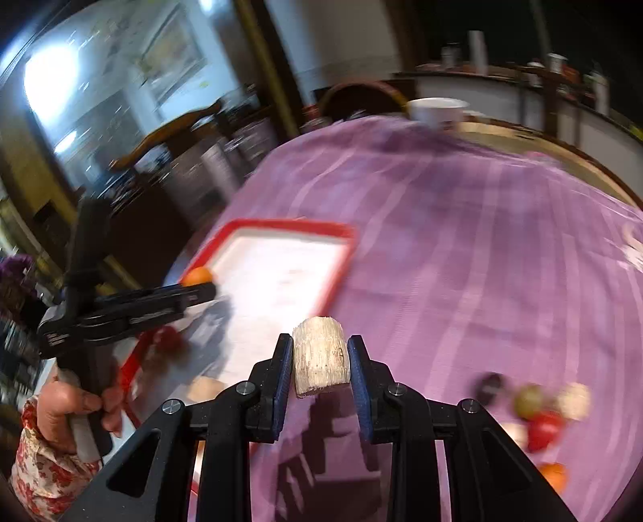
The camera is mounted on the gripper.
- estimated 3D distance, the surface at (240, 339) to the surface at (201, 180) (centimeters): 59.7
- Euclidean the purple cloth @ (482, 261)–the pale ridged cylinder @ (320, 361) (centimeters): 20.8
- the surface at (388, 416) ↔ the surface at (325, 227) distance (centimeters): 23.9
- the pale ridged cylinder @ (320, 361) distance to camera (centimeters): 10.8
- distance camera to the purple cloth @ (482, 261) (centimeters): 21.5
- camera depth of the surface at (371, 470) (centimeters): 13.3
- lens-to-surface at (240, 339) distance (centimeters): 24.1
